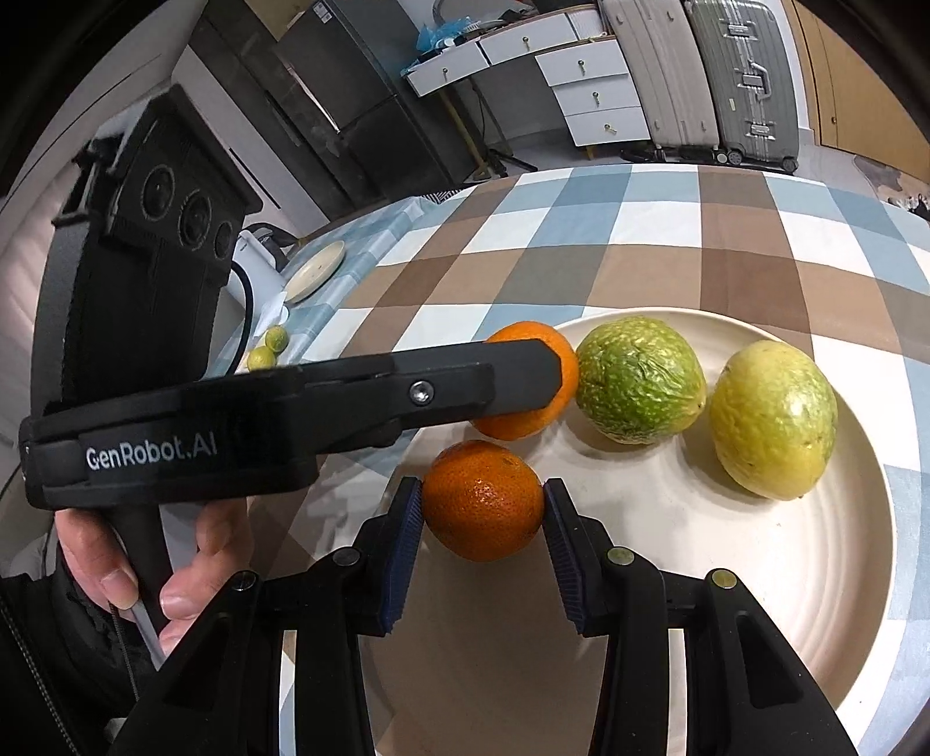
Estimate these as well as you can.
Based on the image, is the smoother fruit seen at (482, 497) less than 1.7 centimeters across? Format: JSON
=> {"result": false}
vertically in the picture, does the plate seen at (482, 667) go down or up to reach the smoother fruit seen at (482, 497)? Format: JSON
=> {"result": "up"}
